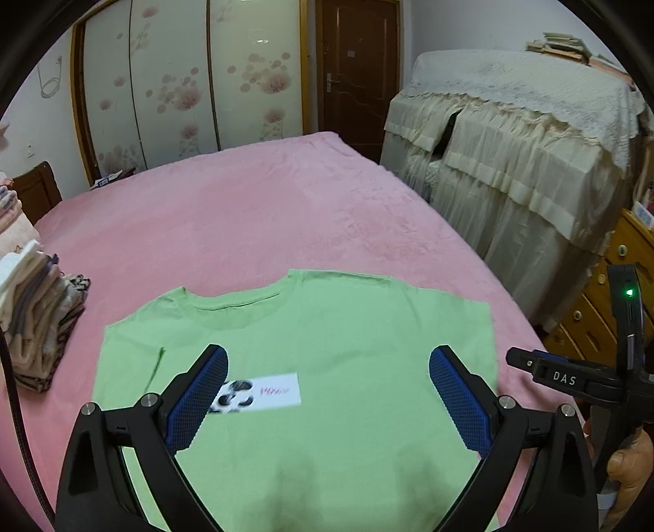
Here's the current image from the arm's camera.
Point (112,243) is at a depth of 0.50 metres.
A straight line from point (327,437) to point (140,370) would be 0.25 metres long.
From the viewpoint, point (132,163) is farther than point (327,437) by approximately 1.29 metres.
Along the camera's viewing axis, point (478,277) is 0.36 metres out.
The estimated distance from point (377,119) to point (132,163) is 2.43 metres.
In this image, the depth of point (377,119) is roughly 2.27 metres.
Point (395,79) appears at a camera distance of 1.96 metres.
